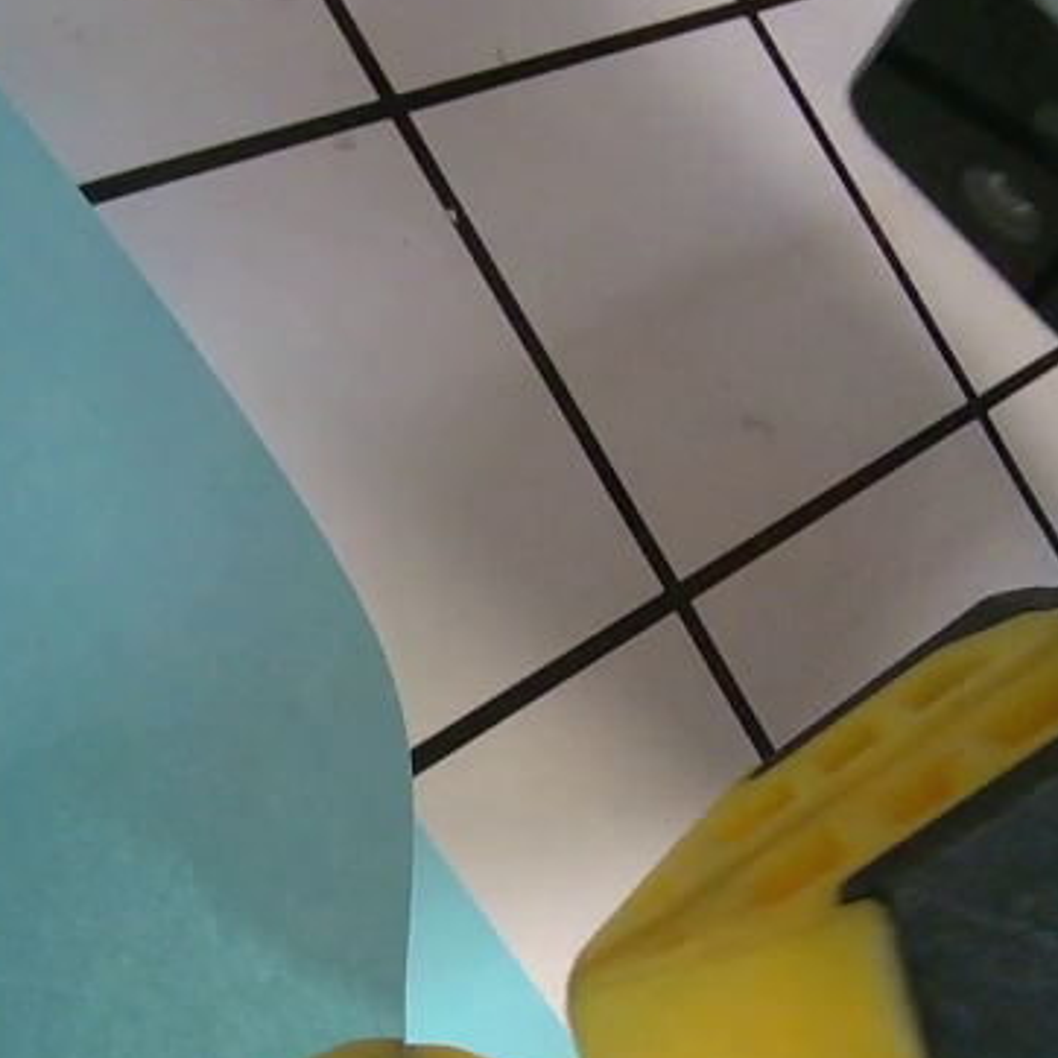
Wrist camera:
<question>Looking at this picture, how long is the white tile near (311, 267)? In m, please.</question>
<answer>0.094</answer>
